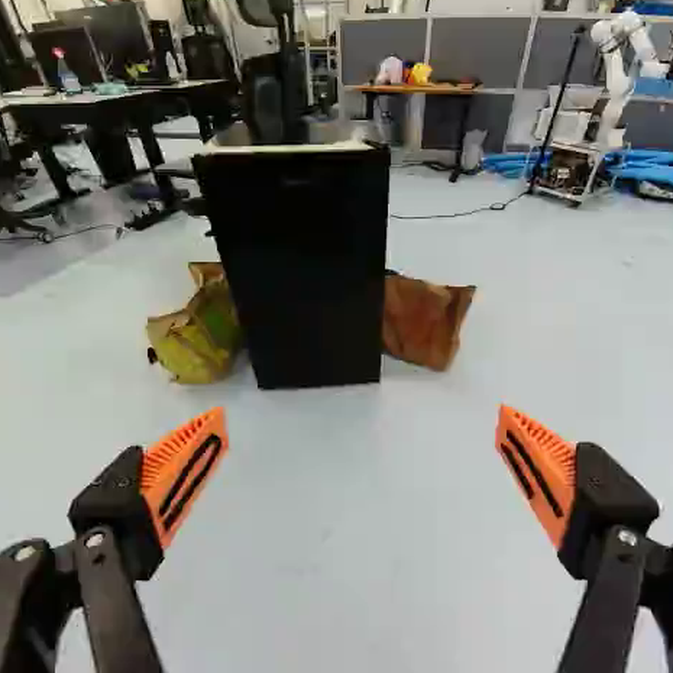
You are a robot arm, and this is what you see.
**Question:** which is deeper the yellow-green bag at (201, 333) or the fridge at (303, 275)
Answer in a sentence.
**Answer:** My answer is the yellow-green bag.

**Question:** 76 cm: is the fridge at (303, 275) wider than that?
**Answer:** no

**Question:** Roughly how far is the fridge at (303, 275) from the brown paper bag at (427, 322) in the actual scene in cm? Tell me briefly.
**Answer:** Roughly 55 cm in a straight line.

